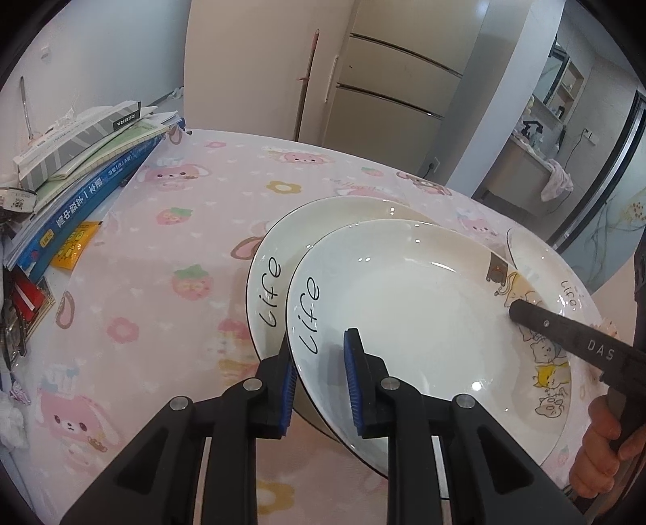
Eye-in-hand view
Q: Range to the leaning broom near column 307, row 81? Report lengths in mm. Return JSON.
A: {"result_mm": 972}
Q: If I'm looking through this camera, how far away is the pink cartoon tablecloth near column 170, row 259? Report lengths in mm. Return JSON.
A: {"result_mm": 166}
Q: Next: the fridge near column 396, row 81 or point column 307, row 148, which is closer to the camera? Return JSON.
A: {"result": "point column 307, row 148"}
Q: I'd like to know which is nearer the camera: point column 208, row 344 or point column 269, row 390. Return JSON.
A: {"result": "point column 269, row 390"}
